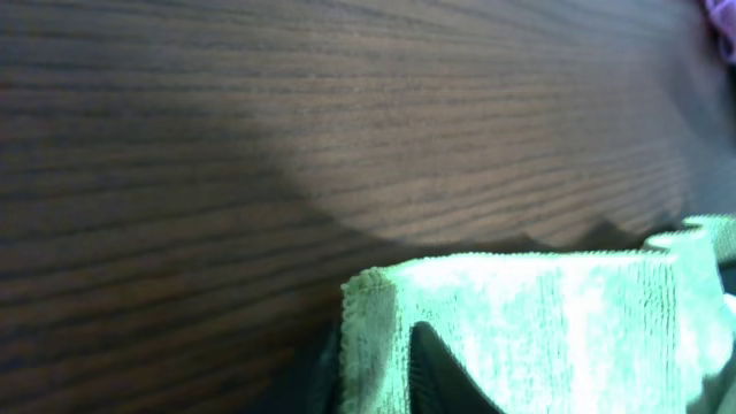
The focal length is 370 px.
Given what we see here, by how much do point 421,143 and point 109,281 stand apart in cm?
9.7

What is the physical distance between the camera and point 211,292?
0.285 ft

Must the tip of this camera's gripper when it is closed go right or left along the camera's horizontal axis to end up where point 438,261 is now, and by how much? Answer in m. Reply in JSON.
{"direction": "right", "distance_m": 0.022}

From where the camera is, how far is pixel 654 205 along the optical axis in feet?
0.70

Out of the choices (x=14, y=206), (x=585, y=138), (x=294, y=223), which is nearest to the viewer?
(x=14, y=206)

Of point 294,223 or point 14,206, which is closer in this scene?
point 14,206

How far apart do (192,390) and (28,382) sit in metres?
0.03

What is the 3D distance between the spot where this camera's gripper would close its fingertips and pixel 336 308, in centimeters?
1.2

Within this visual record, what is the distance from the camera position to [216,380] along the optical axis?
84 mm

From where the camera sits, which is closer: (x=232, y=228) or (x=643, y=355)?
(x=232, y=228)

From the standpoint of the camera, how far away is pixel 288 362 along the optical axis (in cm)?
9.3

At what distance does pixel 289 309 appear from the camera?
0.10 meters

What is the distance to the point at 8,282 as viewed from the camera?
0.07m

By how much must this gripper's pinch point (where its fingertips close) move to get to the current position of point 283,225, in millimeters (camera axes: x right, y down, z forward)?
(-22, -29, 4)

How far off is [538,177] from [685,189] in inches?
6.08

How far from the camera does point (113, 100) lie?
0.08 meters

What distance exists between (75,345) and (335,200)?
6.6 centimetres

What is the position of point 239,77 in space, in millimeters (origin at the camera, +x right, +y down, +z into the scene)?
(-36, -35, 101)

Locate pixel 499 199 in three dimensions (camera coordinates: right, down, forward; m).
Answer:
(0.050, -0.003, 0.145)

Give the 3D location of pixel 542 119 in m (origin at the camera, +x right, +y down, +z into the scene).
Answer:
(0.079, -0.041, 0.171)

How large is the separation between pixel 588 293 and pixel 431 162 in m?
0.08

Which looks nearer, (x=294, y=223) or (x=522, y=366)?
(x=294, y=223)

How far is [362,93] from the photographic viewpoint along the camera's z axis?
0.398ft

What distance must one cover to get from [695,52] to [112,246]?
41.7 centimetres

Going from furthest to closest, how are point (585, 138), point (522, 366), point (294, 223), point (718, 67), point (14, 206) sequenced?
point (718, 67)
point (585, 138)
point (522, 366)
point (294, 223)
point (14, 206)

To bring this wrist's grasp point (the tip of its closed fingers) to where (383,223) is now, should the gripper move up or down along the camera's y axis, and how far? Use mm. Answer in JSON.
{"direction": "up", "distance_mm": 29}

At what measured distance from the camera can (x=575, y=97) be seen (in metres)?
0.19
